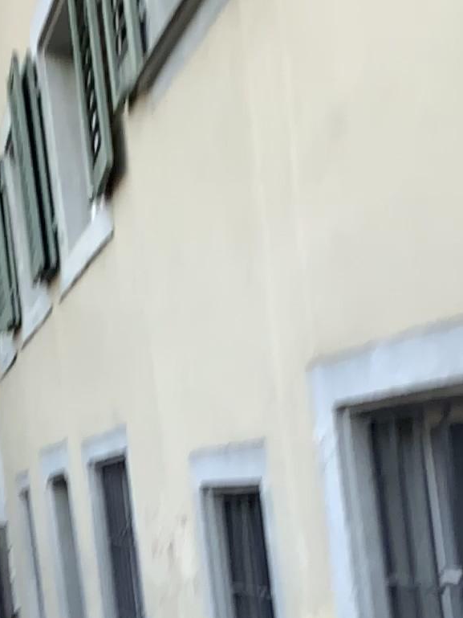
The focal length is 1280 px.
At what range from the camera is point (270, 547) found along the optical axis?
3.93 metres

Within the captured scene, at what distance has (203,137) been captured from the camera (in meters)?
4.34

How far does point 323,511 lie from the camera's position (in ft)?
11.3

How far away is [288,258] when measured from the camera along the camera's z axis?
11.6ft

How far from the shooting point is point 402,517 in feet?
10.8

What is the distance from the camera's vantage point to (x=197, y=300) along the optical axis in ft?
15.0

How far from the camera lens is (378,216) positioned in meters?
2.93
